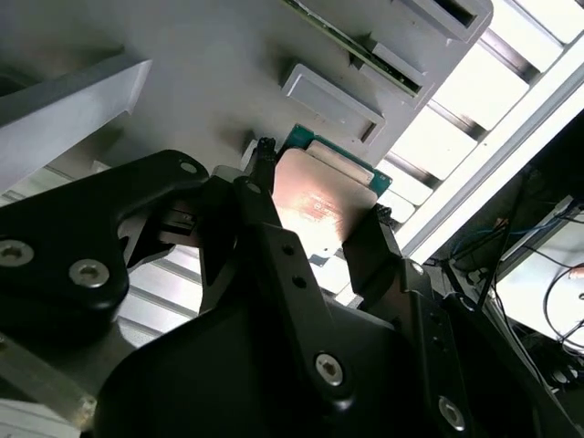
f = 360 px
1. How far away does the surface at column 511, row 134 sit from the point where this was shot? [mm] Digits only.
219
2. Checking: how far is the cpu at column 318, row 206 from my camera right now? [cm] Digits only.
14.4
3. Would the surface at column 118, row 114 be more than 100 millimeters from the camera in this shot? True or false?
True.
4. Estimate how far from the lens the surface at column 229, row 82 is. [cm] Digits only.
19.9
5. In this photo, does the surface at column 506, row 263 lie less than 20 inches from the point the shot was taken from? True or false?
False.
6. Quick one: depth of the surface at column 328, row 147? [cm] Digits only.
13.4
